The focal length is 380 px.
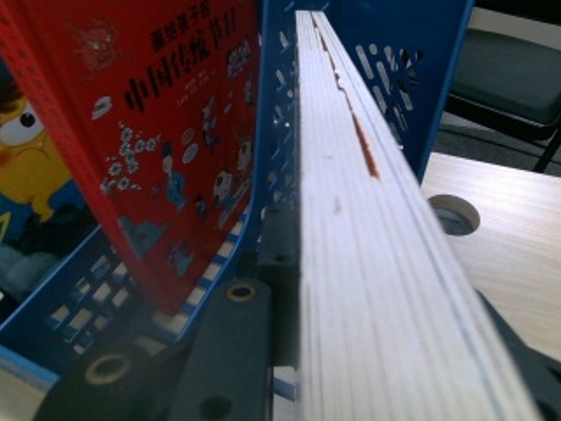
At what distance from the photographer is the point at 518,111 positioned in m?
0.874

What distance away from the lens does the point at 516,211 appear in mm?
338

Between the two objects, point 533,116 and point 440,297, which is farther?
point 533,116

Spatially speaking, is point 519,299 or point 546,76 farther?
point 546,76

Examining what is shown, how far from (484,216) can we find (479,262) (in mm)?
53

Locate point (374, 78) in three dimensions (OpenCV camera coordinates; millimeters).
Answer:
(71, -100, 284)

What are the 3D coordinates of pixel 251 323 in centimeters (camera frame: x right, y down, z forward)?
(-0.5, 2.1, 7.0)

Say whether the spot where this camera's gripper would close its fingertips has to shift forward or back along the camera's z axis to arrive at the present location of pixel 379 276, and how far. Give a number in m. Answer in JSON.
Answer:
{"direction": "back", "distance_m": 0.048}

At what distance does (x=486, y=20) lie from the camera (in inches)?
48.94

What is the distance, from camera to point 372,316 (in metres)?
0.058

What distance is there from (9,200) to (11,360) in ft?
0.367

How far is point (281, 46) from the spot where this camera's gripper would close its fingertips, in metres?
0.123

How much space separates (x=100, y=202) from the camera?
194 mm

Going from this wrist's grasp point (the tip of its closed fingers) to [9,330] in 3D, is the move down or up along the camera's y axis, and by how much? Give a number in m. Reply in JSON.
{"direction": "down", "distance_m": 0.052}

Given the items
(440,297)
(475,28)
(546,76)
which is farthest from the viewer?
(475,28)

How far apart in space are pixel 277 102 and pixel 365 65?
0.108 metres

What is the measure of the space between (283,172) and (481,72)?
959 millimetres

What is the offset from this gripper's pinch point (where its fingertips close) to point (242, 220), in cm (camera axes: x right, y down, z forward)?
(-4.5, 0.2, 22.8)

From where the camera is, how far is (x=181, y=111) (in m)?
0.225

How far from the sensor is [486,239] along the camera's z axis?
12.51 inches

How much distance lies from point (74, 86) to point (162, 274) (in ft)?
0.430

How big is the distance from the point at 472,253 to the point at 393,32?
184 mm

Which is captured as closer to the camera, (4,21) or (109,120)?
(4,21)

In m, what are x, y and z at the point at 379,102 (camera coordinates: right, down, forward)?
(0.077, -0.084, 0.295)

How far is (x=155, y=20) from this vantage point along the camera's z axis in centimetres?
18.8

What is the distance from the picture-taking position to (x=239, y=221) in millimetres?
339

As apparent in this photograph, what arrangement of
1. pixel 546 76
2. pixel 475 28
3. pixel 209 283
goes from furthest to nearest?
pixel 475 28 → pixel 546 76 → pixel 209 283
